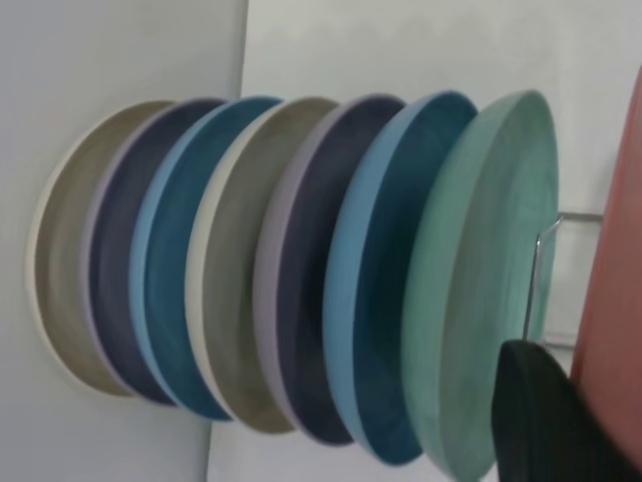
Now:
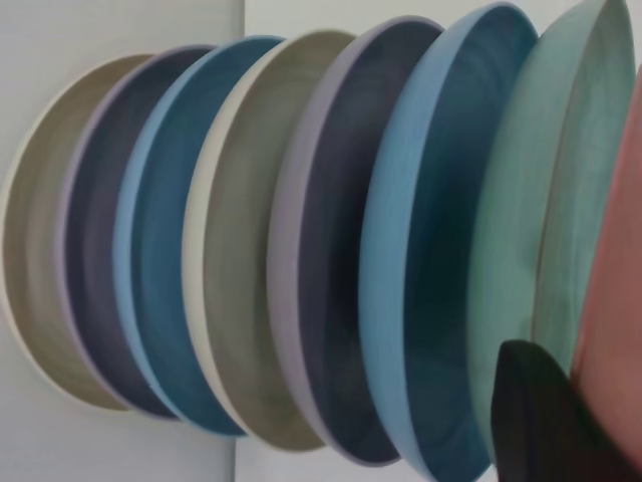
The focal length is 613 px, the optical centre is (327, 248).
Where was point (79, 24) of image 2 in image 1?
[106, 70]
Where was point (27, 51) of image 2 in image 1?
[62, 91]
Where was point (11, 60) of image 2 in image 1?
[49, 98]
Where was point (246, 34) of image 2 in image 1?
[243, 80]
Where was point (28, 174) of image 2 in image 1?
[58, 193]
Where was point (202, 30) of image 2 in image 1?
[206, 76]
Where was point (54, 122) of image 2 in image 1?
[82, 151]
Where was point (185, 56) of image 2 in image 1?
[194, 105]
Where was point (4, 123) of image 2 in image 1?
[39, 149]
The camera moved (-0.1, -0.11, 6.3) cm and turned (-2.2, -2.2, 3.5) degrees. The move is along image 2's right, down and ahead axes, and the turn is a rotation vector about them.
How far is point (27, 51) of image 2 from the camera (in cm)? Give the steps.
Match in image 1: (62, 91)
Lens distortion: small
With the camera's turn undone = (62, 91) rotated by (2.2, 2.2, -3.5) degrees = (77, 84)
Shift in x = 77 - 27 = 50 px
Pixels from centre = 77 - 327 = -250 px
Depth = (focal length * move right - pixels from centre * move ahead) / shift = (613 * (-0.1) - (-250) * 6.3) / 50 = (-61.3 - (-1575)) / 50 = 1513.7 / 50 = 30.3 cm
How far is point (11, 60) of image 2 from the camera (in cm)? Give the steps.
Match in image 1: (49, 98)
Lens distortion: small
With the camera's turn undone = (49, 98) rotated by (2.2, 2.2, -3.5) degrees = (65, 92)
Shift in x = 65 - 11 = 54 px
Pixels from centre = 65 - 327 = -262 px
Depth = (focal length * move right - pixels from centre * move ahead) / shift = (613 * (-0.1) - (-262) * 6.3) / 54 = (-61.3 - (-1650.6)) / 54 = 1589.3 / 54 = 29.4 cm
